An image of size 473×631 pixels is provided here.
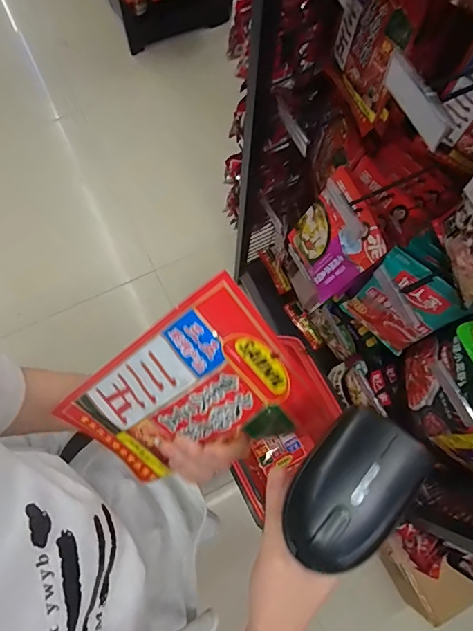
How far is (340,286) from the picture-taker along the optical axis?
2.650ft

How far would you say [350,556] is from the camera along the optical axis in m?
0.25

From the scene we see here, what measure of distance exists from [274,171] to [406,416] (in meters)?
0.65

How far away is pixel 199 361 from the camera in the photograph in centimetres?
32.5

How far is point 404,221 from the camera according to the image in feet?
2.42

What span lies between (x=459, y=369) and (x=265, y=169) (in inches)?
23.79

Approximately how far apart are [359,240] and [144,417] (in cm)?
51.6

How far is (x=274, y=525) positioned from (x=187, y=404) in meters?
0.11

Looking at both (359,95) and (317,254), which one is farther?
(317,254)

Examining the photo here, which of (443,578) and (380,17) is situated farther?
(443,578)

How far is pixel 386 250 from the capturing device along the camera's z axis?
2.228ft

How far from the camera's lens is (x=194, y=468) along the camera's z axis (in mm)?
358

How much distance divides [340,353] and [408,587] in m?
0.72

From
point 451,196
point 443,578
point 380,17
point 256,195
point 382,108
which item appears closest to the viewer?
point 380,17

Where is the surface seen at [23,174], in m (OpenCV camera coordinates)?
(-0.895, -0.593, 1.727)

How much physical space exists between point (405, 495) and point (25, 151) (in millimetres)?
1926

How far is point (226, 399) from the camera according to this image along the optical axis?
333 mm

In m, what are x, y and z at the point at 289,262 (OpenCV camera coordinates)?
(0.155, -0.155, 1.209)

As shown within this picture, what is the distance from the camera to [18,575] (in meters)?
0.23

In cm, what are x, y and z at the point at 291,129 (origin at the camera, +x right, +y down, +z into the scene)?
(9.5, -32.2, 71.4)

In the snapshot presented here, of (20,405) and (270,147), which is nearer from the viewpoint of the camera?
(20,405)

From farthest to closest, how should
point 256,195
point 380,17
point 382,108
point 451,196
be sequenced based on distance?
point 256,195
point 451,196
point 382,108
point 380,17

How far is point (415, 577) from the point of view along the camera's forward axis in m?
1.19
